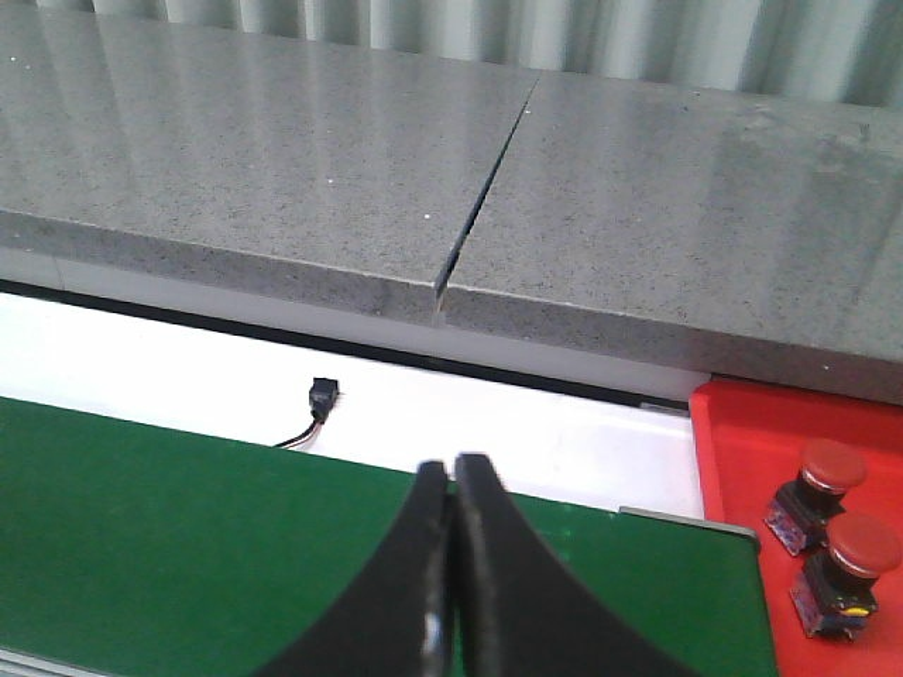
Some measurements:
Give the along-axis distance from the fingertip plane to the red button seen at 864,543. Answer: Around 21.8 centimeters.
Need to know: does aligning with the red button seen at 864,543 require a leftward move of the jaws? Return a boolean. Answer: False
